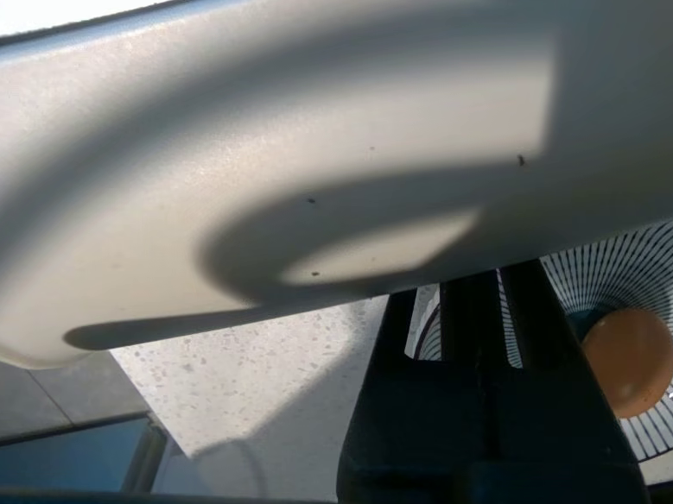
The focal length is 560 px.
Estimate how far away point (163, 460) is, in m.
1.455
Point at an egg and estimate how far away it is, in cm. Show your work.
Location: (626, 342)
Edge pixels: (611, 312), (656, 402)
Span in the image = sqrt((656 - 611)^2 + (402 - 312)^2) = 101 px
Physical span: about 4.4 cm
Depth = focal length * physical span / span in the image = 560 * 4.4 / 101 = 24.4 cm
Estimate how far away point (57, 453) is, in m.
1.430
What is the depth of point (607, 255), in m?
0.253
